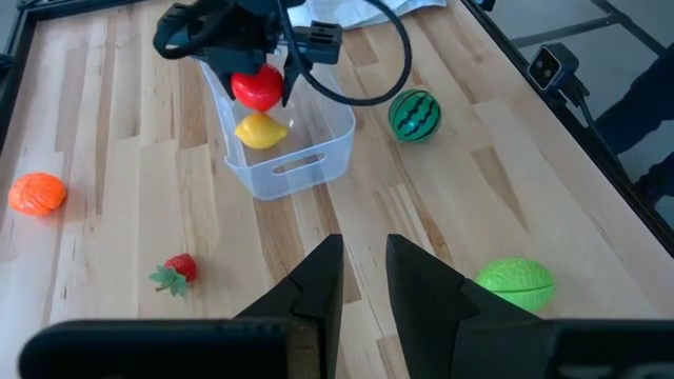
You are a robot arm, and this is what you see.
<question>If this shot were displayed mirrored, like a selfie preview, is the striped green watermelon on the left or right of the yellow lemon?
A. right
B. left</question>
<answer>B</answer>
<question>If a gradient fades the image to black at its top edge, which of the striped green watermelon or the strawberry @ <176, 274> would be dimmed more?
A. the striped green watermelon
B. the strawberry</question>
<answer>A</answer>
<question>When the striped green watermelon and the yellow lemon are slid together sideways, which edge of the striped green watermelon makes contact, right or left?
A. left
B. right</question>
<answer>A</answer>
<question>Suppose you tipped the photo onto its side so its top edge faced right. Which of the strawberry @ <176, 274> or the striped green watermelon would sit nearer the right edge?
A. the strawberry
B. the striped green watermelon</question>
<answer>B</answer>
